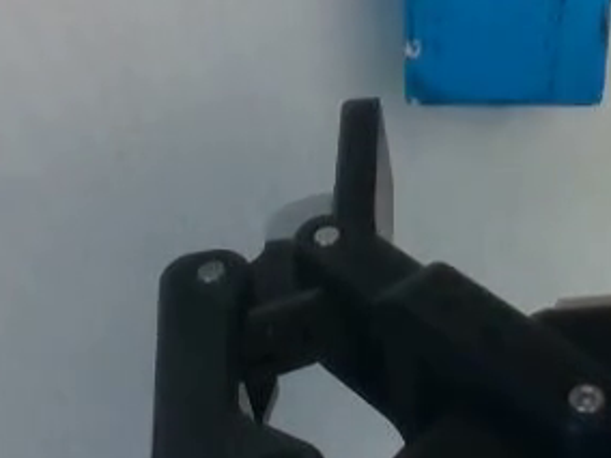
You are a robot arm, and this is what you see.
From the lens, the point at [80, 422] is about 44.9 cm away.
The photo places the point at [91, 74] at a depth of 38.1 cm.
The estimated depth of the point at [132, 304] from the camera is 42.1 cm.
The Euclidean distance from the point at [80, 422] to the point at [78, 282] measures 5.7 cm.
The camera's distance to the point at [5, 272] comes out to 41.9 cm.
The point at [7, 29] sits 37.6 cm from the camera.
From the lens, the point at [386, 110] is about 37.7 cm away.
